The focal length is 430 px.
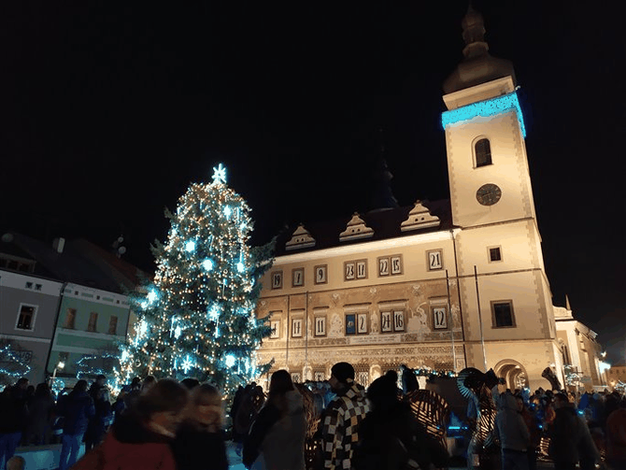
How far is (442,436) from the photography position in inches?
191

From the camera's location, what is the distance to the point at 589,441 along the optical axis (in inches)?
243

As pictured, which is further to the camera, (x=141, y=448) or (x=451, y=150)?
(x=451, y=150)

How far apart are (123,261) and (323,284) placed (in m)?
17.8

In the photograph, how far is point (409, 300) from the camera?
27.5m

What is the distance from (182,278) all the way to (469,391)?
33.5ft

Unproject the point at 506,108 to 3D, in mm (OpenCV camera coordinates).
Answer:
(12756, -8299, 28547)

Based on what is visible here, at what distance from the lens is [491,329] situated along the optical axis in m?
24.9

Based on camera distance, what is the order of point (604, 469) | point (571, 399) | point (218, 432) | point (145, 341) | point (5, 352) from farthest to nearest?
point (5, 352) > point (571, 399) > point (145, 341) > point (604, 469) > point (218, 432)

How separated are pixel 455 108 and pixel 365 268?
1281 centimetres

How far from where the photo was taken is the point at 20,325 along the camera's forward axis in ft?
76.0

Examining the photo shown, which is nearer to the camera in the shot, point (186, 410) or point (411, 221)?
point (186, 410)

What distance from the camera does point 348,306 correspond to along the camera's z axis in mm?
29344

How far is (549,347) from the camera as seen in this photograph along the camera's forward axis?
2334 centimetres

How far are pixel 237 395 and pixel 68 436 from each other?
3515 mm

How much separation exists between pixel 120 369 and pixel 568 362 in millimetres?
41061

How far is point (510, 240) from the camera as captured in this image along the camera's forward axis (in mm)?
26047

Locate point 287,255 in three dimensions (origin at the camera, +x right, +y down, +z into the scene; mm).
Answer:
(-1952, 1562, 32969)

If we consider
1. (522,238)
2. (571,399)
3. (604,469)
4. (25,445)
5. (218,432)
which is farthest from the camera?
(522,238)

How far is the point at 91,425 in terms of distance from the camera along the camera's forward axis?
8.62 m

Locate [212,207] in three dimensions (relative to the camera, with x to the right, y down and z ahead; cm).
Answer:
(-360, -97, 1554)

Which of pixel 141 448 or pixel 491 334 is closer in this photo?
pixel 141 448

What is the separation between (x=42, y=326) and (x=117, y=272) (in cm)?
866
